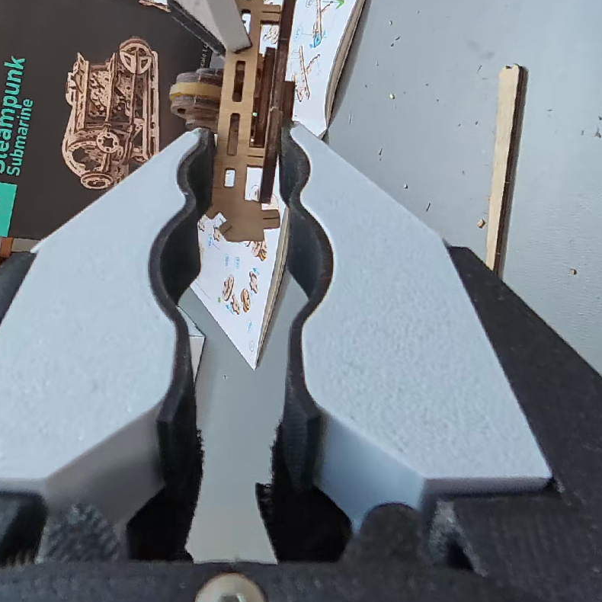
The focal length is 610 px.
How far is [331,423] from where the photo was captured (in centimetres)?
7.4

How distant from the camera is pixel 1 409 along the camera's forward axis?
0.072m

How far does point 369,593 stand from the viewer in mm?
58

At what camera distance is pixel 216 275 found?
427mm

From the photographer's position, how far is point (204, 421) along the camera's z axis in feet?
1.440
